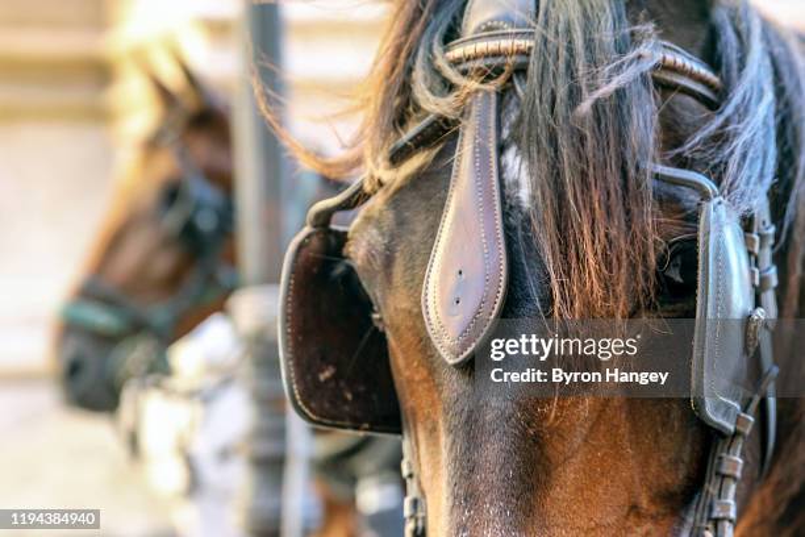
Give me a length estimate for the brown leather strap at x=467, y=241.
17.9 cm
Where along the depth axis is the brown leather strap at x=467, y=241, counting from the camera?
107.4 cm
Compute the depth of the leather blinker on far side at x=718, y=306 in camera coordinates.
106.8 cm
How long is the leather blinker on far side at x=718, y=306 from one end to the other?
16.6 cm
